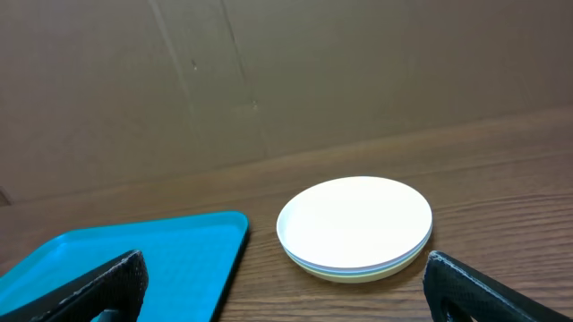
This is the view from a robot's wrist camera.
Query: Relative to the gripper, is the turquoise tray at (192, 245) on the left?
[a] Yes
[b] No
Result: [a] Yes
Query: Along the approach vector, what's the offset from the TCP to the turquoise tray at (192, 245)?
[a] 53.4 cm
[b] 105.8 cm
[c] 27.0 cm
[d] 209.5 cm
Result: [c] 27.0 cm
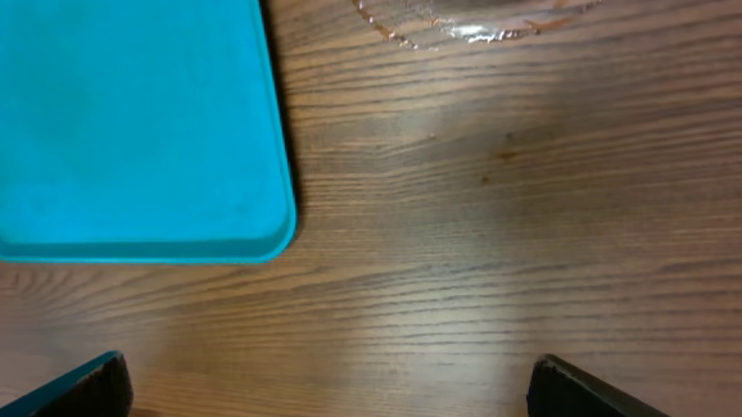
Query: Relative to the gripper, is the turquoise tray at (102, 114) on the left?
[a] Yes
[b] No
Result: [a] Yes
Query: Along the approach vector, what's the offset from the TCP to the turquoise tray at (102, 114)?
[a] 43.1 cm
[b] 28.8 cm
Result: [b] 28.8 cm
